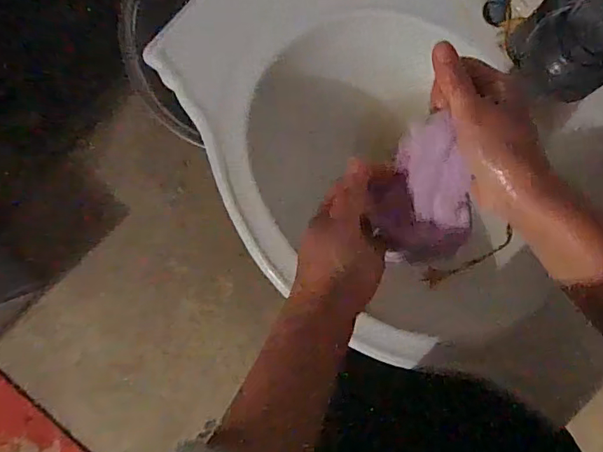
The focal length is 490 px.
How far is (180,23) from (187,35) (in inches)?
0.51

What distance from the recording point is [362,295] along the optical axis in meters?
0.42

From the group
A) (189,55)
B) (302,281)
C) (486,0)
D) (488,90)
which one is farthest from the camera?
(189,55)

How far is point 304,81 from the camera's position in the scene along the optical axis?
53.0 centimetres

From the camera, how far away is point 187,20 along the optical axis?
513 millimetres

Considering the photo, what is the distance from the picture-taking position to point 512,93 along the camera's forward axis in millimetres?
308

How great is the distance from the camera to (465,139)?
0.33m

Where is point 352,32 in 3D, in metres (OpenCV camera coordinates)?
(0.054, -0.214, 0.515)

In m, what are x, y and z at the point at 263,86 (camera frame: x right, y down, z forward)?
(-0.040, -0.152, 0.526)

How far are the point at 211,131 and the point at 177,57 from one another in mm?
83

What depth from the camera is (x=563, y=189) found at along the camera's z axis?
0.50 metres

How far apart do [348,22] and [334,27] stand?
17mm

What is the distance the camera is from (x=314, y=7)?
0.51m

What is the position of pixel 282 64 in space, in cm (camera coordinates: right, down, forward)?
(-2.0, -17.6, 52.3)

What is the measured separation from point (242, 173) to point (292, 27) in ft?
0.54

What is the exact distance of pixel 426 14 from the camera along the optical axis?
0.49 metres

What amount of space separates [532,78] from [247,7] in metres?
0.33

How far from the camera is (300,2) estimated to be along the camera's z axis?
0.51 m

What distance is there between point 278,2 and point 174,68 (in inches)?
5.02

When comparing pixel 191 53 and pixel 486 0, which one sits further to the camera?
pixel 191 53

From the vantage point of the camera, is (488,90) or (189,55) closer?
(488,90)

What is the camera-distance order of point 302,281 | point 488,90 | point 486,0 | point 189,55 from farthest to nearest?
1. point 189,55
2. point 486,0
3. point 302,281
4. point 488,90
